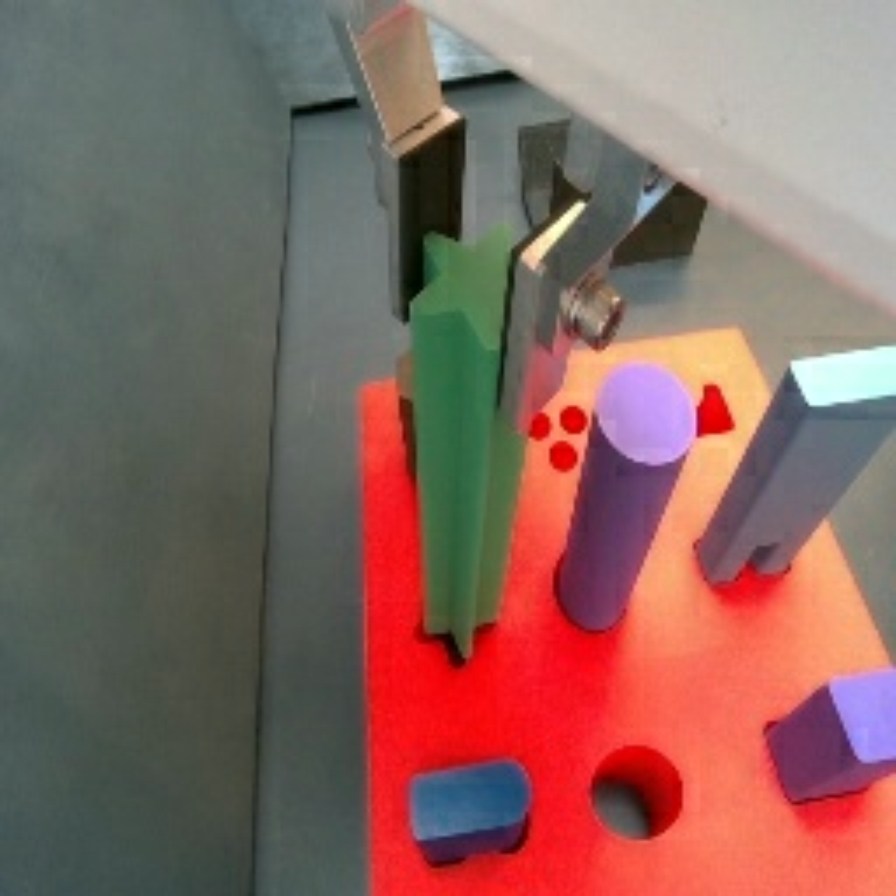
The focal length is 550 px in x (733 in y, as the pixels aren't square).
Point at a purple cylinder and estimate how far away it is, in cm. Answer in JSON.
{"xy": [645, 421], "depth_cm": 17.7}
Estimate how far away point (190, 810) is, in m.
0.245
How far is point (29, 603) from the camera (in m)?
0.229
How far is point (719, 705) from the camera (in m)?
0.234
